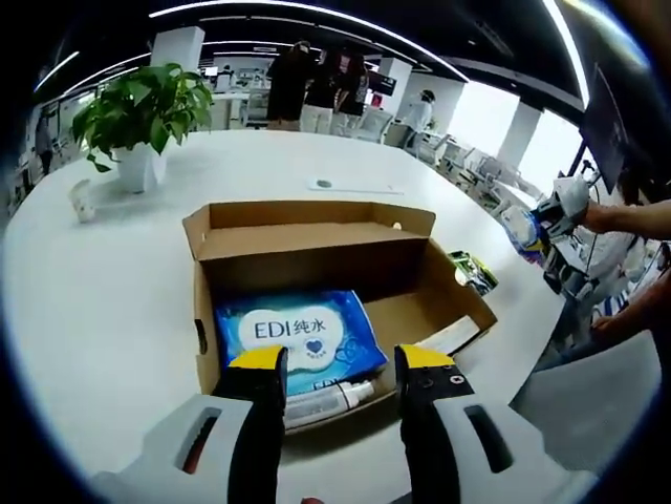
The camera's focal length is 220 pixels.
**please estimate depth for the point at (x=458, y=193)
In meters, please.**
0.84

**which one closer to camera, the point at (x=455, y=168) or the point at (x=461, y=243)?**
point at (x=461, y=243)

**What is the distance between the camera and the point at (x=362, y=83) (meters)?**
2.22

